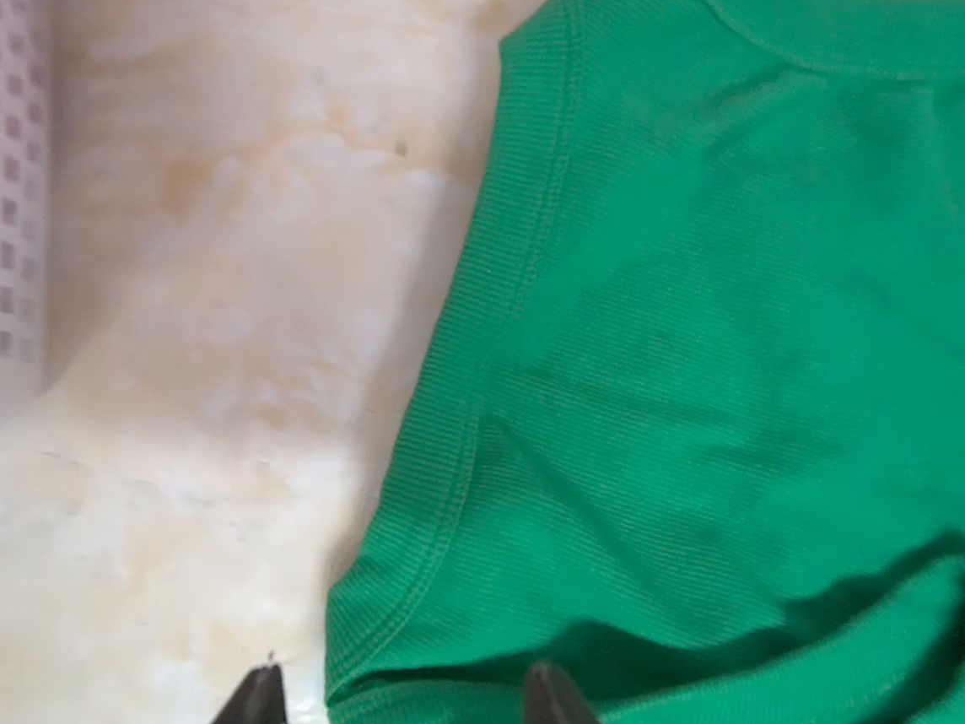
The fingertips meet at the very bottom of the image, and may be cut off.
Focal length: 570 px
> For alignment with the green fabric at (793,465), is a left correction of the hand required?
No
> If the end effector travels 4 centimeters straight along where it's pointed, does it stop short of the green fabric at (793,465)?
Yes
